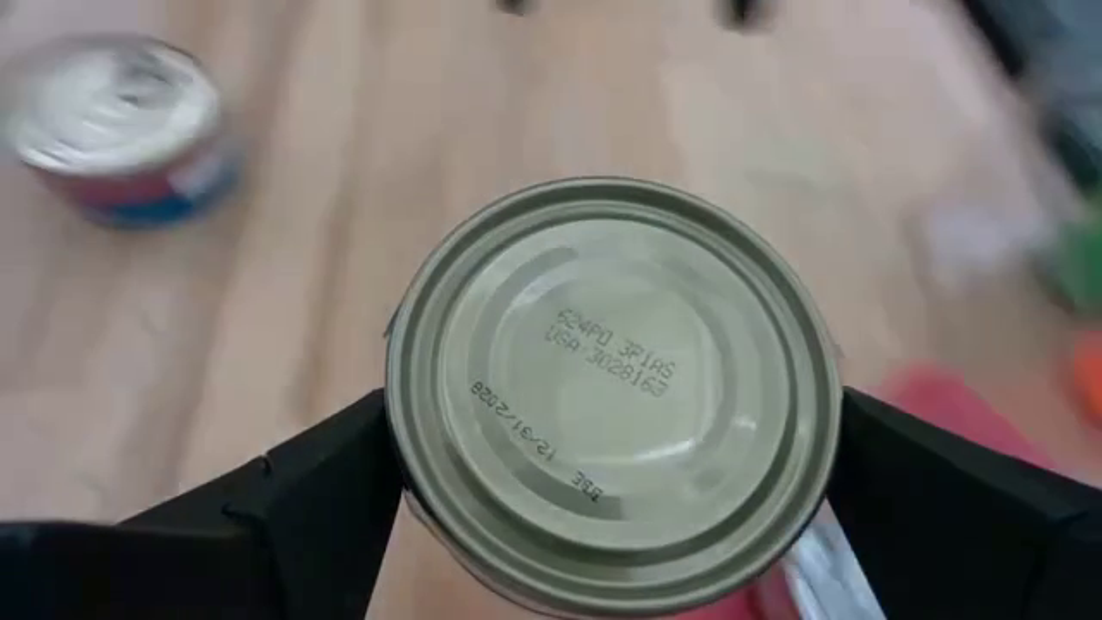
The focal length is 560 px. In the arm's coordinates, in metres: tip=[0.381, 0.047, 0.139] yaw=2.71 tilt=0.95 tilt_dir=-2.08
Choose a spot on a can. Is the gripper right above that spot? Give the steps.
Can: pixel (612, 395)
Going straight down, the gripper lands at: (609, 407)
Gap right in the picture ≈ -0.003 m
Gap up in the picture ≈ -0.007 m (measured in the arm's xy plane; from this camera angle, the point appears above the landing spot)
Picture right, in the arm's axes = (cos(yaw), sin(yaw)) = (cos(2.71), sin(2.71)) = (-0.908, 0.418)
Picture up, in the arm's axes = (-sin(yaw), cos(yaw)) = (-0.418, -0.908)
Move = gap right × picture right + gap up × picture up = -0.003 × (-0.908, 0.418) + (-0.007) × (-0.418, -0.908) = (0.006, 0.005) m
Goal = tip + move = (0.381, 0.047) + (0.006, 0.005) = (0.387, 0.052) m
Length of the move = √(0.006² + 0.005²) = 0.008 m
Lined up (within 0.02 m)? 0.008 < 0.02, so yes
